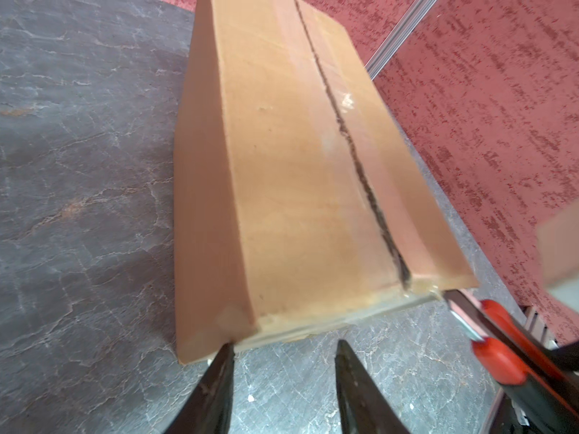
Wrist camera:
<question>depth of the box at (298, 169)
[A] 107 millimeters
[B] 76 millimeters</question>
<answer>A</answer>
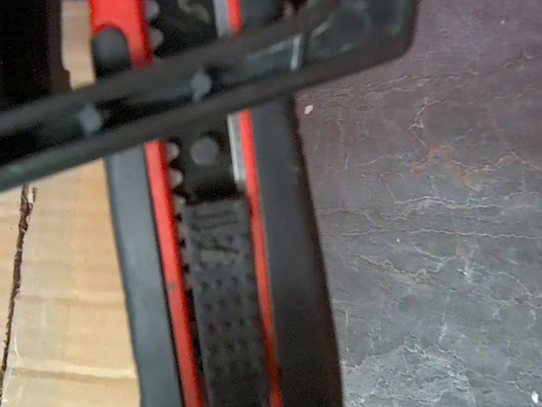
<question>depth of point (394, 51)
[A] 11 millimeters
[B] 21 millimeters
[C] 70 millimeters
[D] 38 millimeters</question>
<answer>C</answer>
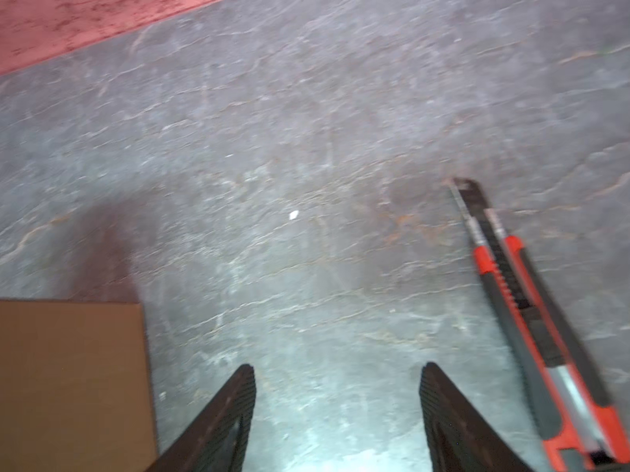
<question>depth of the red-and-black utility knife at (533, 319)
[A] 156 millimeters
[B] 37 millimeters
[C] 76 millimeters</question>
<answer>A</answer>
